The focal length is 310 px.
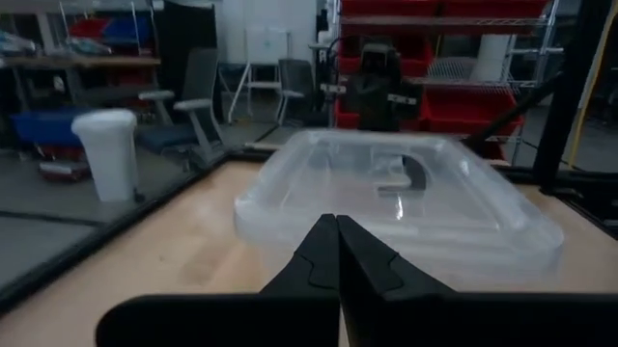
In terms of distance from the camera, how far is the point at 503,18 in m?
1.700

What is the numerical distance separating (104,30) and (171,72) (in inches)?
57.37

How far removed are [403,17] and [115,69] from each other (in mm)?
3404

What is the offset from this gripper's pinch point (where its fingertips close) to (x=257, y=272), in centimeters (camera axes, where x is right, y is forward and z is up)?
(-7.5, 27.1, -9.8)

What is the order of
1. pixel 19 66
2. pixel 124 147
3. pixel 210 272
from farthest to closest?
pixel 19 66 → pixel 124 147 → pixel 210 272

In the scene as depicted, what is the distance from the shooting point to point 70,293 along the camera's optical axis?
0.338 m

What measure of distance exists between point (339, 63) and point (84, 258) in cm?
173.0

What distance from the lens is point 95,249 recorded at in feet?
1.326

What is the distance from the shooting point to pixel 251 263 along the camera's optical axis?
39.5 cm

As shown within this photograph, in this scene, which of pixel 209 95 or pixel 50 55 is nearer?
pixel 209 95

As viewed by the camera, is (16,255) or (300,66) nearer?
(16,255)

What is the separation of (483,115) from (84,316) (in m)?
2.271

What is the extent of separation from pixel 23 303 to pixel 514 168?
885 millimetres

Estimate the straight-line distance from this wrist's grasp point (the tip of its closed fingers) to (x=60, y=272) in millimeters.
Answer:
403

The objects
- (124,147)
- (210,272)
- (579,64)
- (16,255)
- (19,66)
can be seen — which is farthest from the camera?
(19,66)

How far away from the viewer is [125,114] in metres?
2.249

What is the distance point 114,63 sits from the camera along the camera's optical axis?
10.607 feet

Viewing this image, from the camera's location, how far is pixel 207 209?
535 millimetres

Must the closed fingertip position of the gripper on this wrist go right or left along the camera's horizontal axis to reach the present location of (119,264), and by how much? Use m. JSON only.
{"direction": "left", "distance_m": 0.249}

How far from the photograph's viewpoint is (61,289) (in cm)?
34.3

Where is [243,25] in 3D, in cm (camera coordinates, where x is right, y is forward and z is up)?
(-98.6, 456.7, 221.5)

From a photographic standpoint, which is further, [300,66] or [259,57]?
[259,57]

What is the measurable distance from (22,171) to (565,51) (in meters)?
3.802

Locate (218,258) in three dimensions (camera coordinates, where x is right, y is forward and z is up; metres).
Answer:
(-0.119, 0.404, -0.107)

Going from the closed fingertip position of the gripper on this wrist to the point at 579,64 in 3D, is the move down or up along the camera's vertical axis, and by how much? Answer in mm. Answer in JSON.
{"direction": "up", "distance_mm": 230}

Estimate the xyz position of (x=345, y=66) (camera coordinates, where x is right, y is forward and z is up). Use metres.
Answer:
(0.203, 1.856, 0.650)

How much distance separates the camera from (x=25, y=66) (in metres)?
2.747
